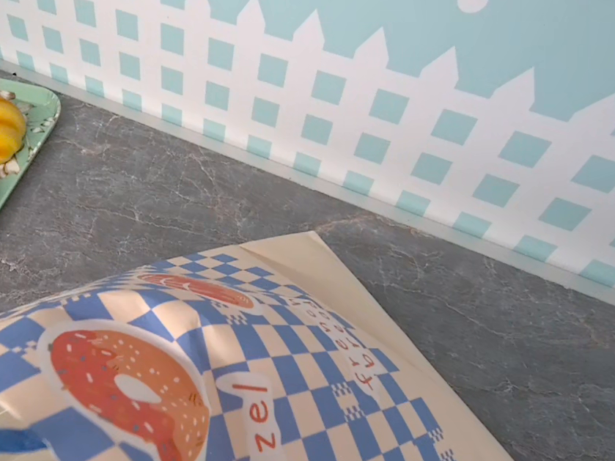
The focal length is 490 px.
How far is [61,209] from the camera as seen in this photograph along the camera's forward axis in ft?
1.588

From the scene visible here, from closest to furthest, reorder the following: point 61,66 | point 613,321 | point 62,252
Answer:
point 62,252 < point 613,321 < point 61,66

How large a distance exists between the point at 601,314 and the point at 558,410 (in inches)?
4.37

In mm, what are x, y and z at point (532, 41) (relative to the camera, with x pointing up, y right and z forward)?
(135, 161, 460)

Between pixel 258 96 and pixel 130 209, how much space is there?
184 mm

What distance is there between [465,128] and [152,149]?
0.318 metres

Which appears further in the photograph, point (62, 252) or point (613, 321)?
point (613, 321)

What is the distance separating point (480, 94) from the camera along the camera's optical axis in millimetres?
498

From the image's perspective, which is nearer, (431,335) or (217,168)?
(431,335)

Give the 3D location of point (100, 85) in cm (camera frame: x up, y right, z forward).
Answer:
(18.4, -27.5, 62.2)

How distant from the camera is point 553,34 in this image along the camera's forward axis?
1.484ft

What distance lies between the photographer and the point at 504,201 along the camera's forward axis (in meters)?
0.565

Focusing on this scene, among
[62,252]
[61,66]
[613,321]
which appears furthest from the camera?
[61,66]

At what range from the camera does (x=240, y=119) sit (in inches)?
23.28

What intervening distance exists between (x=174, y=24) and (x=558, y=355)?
473mm

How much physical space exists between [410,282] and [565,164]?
0.157m

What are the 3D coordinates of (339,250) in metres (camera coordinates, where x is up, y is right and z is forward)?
(-0.020, 0.025, 0.528)

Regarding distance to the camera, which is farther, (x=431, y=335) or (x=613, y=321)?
(x=613, y=321)

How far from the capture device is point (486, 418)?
457 mm

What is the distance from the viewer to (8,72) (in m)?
0.614

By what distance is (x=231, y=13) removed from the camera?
1.661ft

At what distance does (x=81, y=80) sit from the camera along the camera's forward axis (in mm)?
626

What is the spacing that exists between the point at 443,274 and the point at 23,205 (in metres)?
0.434
